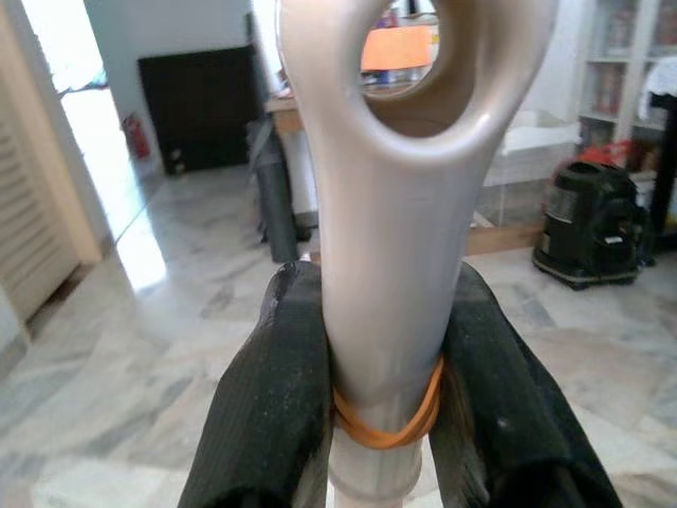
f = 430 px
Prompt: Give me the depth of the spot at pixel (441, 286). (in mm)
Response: ~61 mm

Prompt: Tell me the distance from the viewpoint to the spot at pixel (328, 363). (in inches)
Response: ~2.6 in

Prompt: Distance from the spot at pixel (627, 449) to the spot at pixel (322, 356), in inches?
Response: ~46.8 in

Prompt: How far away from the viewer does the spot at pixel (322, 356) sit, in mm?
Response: ~65 mm

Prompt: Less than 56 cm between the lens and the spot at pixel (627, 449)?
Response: no

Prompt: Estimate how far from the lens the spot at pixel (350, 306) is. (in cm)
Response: ~6.2 cm

